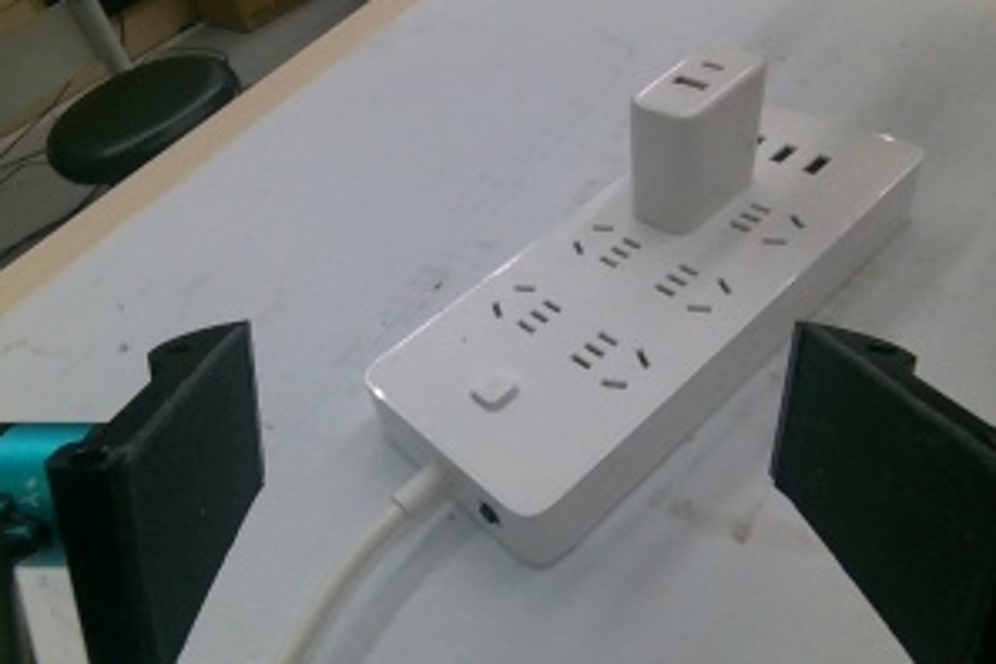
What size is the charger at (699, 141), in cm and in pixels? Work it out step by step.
Real size ≈ 5.8 cm
Opposite edges: (699, 55), (699, 226)
Size in pixels = 226 - 55 = 171 px
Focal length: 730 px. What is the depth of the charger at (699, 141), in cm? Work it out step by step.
Distance = focal length · real size / size in pixels = 730 · 5.8 / 171 = 24.8 cm
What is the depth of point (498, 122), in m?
0.404
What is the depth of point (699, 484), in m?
0.229
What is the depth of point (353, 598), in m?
0.227
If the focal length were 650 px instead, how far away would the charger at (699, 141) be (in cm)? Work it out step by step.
Distance = focal length · real size / size in pixels = 650 · 5.8 / 171 = 22.0 cm
